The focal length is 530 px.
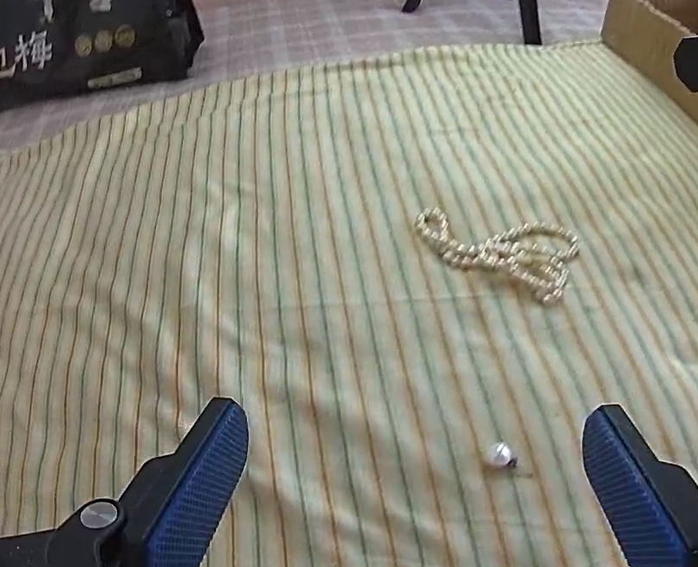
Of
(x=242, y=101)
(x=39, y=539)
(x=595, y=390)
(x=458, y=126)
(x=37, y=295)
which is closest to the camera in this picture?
(x=39, y=539)

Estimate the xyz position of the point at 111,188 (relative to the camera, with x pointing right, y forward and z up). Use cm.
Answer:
(-14.0, 28.5, 5.4)

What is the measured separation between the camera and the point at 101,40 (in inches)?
13.26

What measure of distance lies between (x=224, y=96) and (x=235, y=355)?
203 millimetres

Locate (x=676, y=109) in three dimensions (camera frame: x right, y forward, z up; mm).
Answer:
(233, 314, 126)

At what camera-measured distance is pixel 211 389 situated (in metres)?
0.201

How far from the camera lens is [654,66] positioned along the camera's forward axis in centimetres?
32.5

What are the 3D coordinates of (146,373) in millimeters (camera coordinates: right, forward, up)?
(-85, 208, -37)

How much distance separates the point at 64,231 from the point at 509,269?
23.4 cm

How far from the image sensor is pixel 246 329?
8.66 inches

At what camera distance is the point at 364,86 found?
0.338m

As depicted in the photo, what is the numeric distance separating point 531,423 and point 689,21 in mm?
434

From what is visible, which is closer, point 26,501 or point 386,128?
point 26,501

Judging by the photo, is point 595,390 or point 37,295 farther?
point 37,295

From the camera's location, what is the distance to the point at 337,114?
31.7 cm

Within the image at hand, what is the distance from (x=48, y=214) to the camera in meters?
0.275

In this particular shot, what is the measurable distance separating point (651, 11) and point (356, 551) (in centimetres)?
37.8

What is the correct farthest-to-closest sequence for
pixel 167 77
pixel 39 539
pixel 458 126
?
pixel 167 77 > pixel 458 126 > pixel 39 539

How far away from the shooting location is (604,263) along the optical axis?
0.754 ft

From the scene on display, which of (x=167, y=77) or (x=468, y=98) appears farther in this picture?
(x=167, y=77)

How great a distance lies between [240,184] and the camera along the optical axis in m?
0.280

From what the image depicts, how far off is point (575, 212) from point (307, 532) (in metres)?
0.197

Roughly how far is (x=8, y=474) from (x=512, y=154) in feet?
0.990
